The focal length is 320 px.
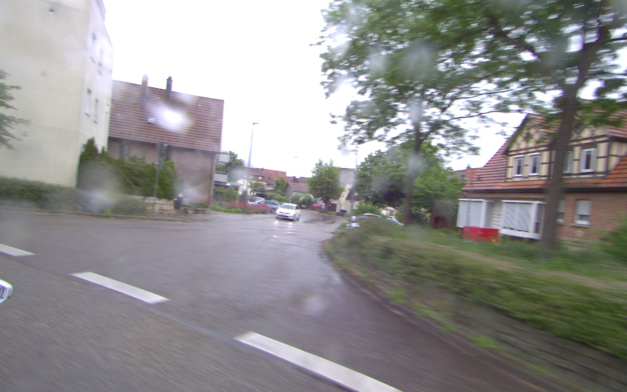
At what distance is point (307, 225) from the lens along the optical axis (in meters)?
27.3

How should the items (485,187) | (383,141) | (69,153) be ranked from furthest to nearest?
(485,187) > (69,153) > (383,141)

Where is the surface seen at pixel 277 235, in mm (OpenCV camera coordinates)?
(-1809, 1441, 15603)

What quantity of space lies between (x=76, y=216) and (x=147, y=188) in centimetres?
645

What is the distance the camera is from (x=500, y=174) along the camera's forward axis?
25.4 meters

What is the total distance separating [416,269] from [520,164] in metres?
23.3

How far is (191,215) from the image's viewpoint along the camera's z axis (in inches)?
815

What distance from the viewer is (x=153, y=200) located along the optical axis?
694 inches

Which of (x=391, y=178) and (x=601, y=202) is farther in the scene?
(x=391, y=178)

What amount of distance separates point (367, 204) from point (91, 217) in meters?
41.9

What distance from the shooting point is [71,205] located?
11.3 metres

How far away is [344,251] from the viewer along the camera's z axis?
9.50 metres

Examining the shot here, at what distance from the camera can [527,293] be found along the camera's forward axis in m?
3.59

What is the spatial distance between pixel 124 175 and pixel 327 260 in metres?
13.0

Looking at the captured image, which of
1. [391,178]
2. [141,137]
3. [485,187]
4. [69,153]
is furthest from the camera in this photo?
[391,178]

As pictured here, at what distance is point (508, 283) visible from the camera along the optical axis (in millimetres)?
3808

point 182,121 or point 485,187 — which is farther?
point 182,121

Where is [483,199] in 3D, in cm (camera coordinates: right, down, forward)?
(1299, -39, 2477)

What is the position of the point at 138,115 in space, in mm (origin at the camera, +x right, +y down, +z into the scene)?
(-15850, -7739, 28993)

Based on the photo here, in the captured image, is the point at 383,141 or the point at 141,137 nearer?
the point at 383,141

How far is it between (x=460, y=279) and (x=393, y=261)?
1.62 m

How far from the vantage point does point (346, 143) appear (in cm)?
1351

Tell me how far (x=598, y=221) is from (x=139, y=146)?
32361 mm
